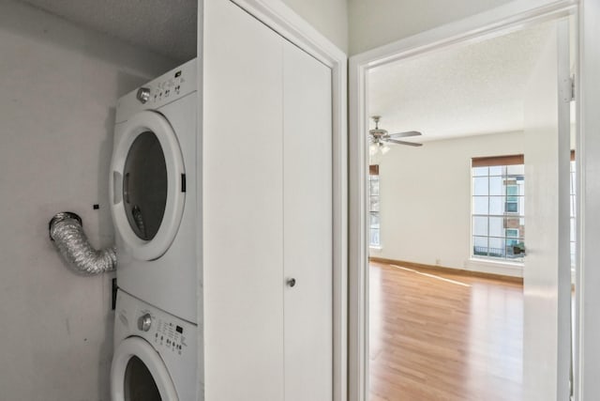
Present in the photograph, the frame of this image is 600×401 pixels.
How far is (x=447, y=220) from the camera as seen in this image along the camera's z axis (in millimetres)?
4906

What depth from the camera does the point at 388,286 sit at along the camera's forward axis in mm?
4059

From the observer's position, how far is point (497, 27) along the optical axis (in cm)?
107

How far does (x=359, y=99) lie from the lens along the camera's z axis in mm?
1405

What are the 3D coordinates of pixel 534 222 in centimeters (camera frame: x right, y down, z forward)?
(118, 11, 136)

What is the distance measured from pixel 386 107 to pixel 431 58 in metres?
1.10

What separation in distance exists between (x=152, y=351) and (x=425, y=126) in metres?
4.15

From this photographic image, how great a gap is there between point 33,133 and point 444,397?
2.79 m

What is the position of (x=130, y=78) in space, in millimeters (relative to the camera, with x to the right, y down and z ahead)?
(-970, -699, 1555)

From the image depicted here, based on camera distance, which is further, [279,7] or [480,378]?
[480,378]

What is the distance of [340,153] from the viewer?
1.39 m

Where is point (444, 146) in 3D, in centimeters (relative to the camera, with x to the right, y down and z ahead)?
(262, -97, 491)

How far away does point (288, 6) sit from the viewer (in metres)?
1.09

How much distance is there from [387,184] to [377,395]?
4249mm

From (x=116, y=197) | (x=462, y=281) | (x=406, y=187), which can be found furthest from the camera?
(x=406, y=187)

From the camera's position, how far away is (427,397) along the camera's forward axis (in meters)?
1.82

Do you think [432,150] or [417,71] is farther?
[432,150]

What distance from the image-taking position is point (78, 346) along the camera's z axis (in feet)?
4.43

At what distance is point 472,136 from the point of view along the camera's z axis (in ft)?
15.3

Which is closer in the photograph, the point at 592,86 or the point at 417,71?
the point at 592,86

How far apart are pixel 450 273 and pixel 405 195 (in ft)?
5.23

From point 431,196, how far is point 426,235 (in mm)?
732

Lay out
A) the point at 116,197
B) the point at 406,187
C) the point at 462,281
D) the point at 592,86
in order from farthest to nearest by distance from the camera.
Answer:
1. the point at 406,187
2. the point at 462,281
3. the point at 116,197
4. the point at 592,86
